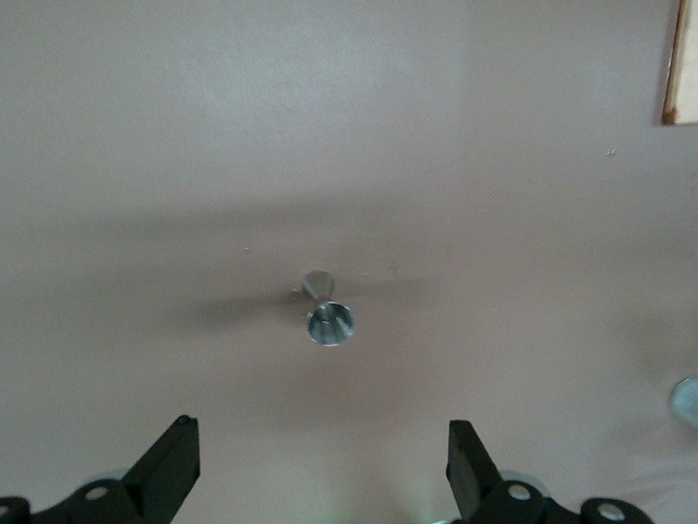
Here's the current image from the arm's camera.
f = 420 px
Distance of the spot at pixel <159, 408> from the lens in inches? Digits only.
21.3
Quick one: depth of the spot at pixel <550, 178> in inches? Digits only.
21.5
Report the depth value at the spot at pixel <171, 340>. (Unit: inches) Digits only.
20.3
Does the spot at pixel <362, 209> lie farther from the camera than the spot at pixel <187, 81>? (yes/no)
Yes.
